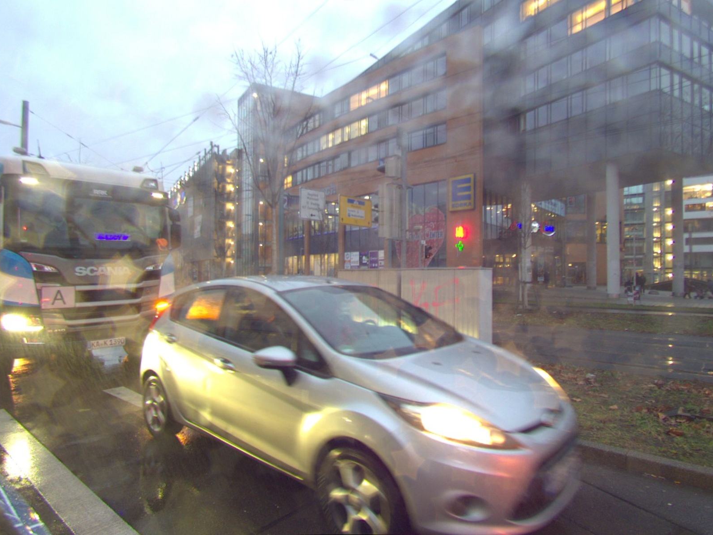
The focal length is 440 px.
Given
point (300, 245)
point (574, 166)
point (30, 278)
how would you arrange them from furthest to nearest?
1. point (300, 245)
2. point (574, 166)
3. point (30, 278)

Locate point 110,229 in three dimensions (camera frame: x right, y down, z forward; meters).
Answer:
(-4.16, -0.62, 7.49)

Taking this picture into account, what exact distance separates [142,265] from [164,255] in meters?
0.41

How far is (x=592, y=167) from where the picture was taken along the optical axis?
34671 millimetres

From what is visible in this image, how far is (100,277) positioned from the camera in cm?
639

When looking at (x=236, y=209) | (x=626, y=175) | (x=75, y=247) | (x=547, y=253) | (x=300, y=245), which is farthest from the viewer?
(x=236, y=209)

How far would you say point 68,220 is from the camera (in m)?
7.64

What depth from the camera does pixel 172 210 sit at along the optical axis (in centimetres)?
768

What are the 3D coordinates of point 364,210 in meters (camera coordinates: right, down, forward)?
(0.63, -4.30, 34.56)

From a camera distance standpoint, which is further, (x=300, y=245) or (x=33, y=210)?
(x=300, y=245)

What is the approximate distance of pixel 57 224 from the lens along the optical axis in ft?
24.9

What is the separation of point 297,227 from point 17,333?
5522 cm

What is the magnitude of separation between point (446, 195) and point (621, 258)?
49.3 ft

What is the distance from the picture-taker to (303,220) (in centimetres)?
3000

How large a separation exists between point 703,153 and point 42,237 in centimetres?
4069

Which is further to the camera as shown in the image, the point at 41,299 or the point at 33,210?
the point at 33,210

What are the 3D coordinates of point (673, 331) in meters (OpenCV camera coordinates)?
(9.38, 1.83, 13.30)

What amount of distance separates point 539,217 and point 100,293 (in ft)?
55.7

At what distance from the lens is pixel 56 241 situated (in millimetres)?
7510

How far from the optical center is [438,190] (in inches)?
1658

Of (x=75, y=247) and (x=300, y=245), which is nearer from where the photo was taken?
(x=75, y=247)

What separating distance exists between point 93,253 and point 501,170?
39195 millimetres

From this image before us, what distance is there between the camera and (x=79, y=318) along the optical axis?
20.4 feet
